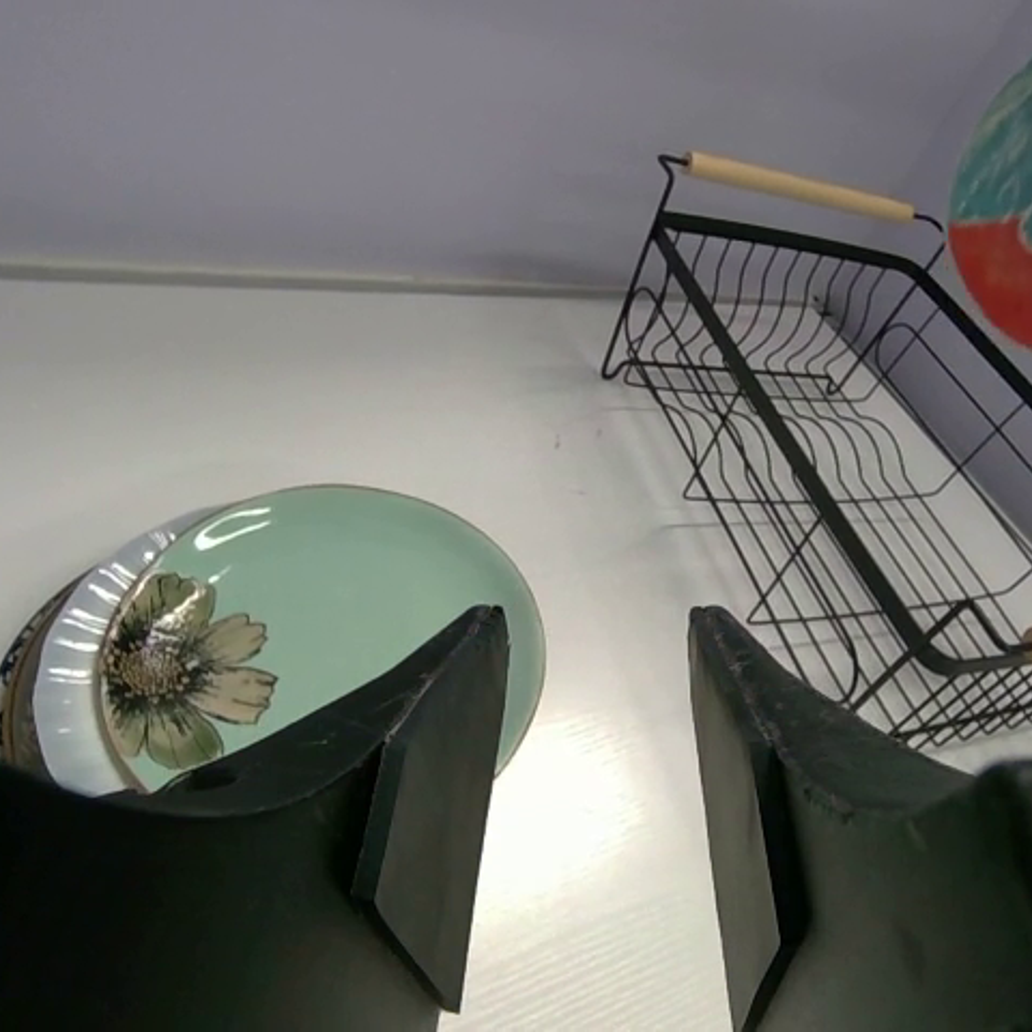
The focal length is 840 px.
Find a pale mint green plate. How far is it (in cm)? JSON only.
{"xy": [330, 613], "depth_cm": 42.2}
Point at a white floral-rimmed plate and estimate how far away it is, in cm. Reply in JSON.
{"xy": [69, 693], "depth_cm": 34.9}
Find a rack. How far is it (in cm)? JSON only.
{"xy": [880, 474], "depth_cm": 81.3}
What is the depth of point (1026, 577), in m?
0.783
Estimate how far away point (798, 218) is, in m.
0.874
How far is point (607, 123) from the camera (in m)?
0.724
